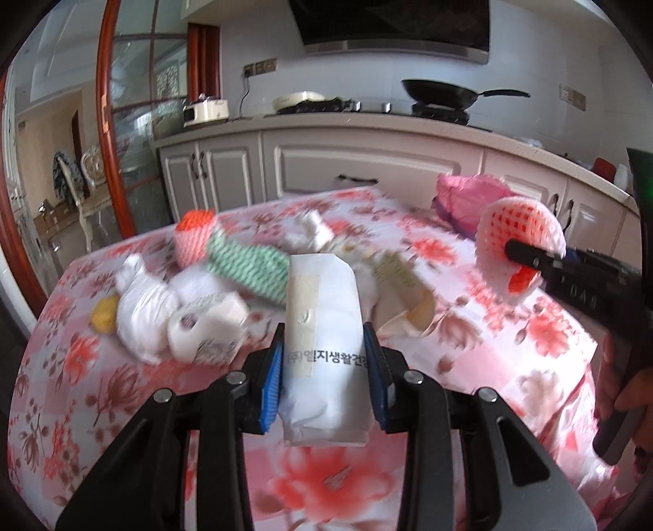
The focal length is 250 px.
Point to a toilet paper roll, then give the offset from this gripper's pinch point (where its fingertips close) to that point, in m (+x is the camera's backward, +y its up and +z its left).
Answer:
(204,331), offset (-0.055, -0.016, 0.098)

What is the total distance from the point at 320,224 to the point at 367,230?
125 millimetres

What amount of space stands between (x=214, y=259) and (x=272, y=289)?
67 millimetres

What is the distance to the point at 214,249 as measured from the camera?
0.231 metres

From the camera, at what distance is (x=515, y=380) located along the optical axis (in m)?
0.175

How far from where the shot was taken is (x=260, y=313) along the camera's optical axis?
0.263 metres

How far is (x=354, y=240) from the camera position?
0.393 metres

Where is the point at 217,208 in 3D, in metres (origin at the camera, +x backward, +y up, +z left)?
(-1.100, 0.288, 0.513)

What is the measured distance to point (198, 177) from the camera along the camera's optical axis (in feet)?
3.409

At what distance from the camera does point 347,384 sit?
8.9 centimetres

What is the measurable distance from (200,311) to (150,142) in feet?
5.250

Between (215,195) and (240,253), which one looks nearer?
(240,253)

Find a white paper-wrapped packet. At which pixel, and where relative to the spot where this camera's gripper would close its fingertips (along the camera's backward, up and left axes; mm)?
[323,327], offset (28, 11, 1)

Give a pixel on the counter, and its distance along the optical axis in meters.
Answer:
(335, 482), 0.125 meters

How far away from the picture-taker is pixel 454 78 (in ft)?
2.648

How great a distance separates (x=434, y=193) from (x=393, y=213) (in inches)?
11.12

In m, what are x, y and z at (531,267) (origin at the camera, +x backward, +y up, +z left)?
(-0.143, 0.001, -0.155)

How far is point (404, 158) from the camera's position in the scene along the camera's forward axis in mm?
663

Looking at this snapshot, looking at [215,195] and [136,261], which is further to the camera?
[215,195]

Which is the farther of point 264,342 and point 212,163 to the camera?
point 212,163
